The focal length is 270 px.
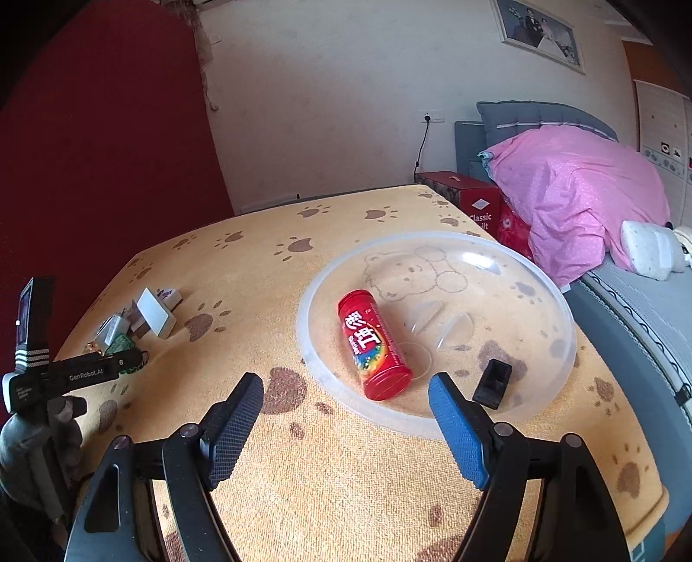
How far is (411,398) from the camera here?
0.169 m

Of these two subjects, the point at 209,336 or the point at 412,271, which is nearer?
the point at 209,336

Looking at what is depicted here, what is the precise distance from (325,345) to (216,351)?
10.8 centimetres

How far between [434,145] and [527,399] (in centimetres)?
176.9

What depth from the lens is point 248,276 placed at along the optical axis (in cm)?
32.6

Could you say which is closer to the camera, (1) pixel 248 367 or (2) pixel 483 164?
(1) pixel 248 367

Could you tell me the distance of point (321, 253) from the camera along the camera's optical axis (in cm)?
34.3

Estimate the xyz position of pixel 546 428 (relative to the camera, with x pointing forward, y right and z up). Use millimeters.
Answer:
(127, 132, -82)

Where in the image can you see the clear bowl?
(558,298)

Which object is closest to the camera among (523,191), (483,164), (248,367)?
(248,367)

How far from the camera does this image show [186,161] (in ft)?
3.068

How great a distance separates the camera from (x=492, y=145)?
124.6 centimetres

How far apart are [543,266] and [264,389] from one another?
122.2cm

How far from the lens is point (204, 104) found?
3.589 feet

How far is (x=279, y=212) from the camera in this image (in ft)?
1.667

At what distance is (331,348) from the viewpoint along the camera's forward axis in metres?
0.216

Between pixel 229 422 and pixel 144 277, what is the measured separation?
490mm

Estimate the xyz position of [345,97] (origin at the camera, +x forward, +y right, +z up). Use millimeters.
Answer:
(1248, -11, 1248)
